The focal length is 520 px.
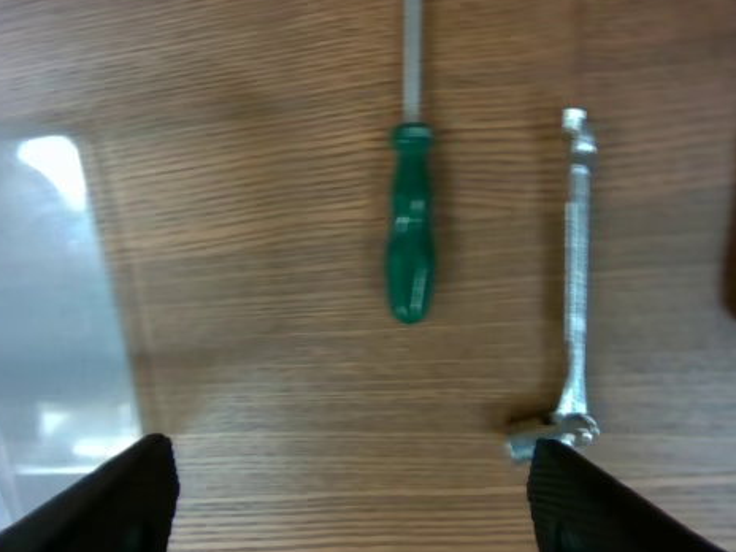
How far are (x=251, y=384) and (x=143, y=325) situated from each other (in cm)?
5.5

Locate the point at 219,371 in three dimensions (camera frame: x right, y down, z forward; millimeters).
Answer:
(-66, 43, 227)

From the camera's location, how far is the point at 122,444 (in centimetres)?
24.2

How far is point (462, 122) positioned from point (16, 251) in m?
0.198

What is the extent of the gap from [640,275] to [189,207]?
17.9cm

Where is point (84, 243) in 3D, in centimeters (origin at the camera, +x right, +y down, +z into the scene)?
(-12.2, -1.4, 21.8)

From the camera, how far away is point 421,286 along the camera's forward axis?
19.1 centimetres

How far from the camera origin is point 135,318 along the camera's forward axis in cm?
22.4

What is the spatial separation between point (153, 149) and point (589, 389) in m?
0.202

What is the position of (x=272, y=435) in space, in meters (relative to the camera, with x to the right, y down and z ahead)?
(-0.044, 0.072, 0.232)

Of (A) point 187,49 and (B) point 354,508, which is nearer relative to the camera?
(A) point 187,49

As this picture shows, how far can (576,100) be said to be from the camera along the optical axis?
18.4cm

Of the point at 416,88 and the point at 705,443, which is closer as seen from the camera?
the point at 416,88

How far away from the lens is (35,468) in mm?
251

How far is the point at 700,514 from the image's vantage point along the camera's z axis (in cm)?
22.0

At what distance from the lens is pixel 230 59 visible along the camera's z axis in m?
0.193

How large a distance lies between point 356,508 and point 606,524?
0.189 metres

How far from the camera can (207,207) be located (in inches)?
8.20

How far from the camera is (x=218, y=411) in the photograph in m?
0.232

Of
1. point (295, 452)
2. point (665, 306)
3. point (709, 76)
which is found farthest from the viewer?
point (295, 452)

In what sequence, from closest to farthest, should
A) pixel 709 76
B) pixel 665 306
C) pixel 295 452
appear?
pixel 709 76, pixel 665 306, pixel 295 452

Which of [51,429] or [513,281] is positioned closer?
[513,281]
